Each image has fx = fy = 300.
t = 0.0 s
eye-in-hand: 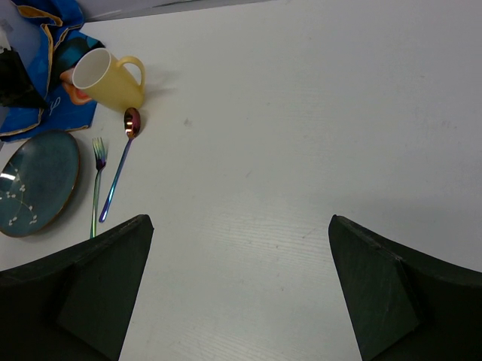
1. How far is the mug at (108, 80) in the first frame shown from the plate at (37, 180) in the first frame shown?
My estimate is 26.6 centimeters.
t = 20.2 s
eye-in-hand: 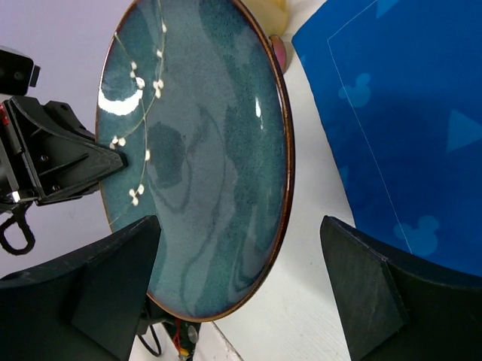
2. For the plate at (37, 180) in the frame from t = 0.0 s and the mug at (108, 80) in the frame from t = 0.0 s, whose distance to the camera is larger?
The plate sits farther back.
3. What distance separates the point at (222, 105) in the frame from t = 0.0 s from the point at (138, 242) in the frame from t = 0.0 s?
My estimate is 38.4 centimeters.
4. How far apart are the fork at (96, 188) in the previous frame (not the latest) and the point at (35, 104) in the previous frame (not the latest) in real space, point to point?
It comes to 24.2 centimeters.
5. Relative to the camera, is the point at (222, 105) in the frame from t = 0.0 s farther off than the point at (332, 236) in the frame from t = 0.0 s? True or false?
True
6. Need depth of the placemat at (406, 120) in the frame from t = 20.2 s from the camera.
Somewhere near 27.0 centimeters.
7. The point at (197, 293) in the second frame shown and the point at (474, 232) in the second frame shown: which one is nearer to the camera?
I'd say the point at (197, 293) in the second frame shown.
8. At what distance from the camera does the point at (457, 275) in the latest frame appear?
I'd estimate 7.2 centimeters.
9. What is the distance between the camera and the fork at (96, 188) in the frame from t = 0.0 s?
Around 52.1 centimeters.
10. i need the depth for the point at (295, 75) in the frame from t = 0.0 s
That's 45.6 centimeters.
